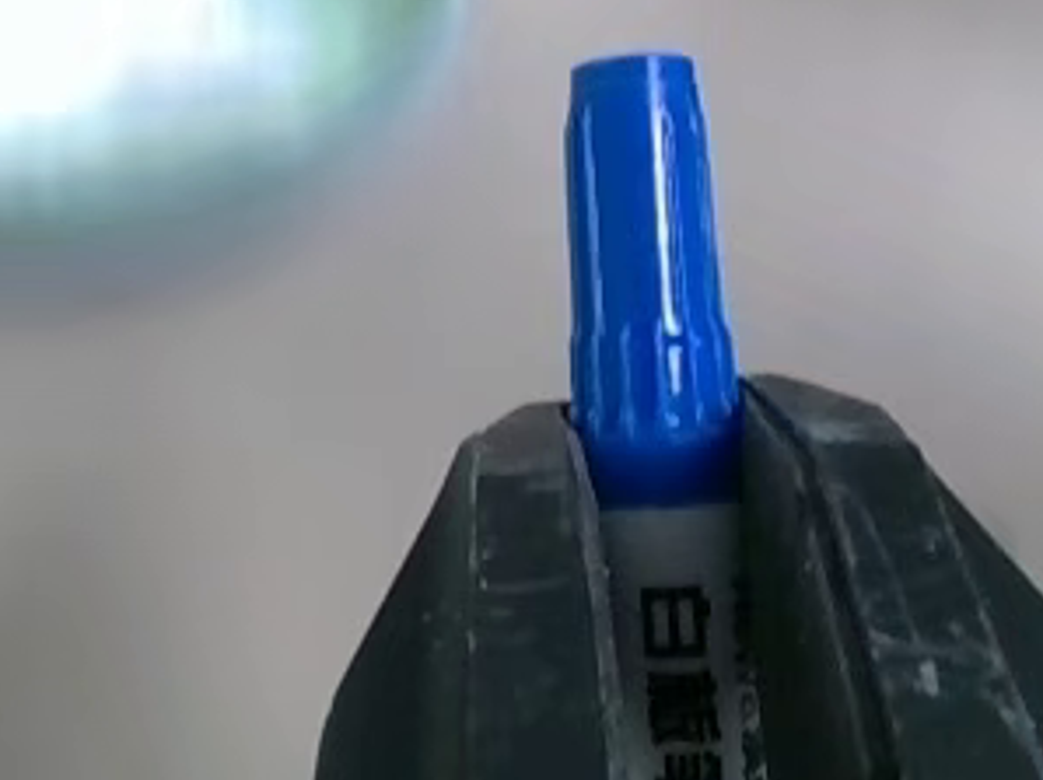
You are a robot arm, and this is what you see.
(1) For my lab report, what is the width of the blue-capped marker at (649, 341)? Give it in centimetres.
Solution: 1.0
(2) i need the depth for the blue-capped marker at (649, 341)
Give it in centimetres.
Solution: 9.6
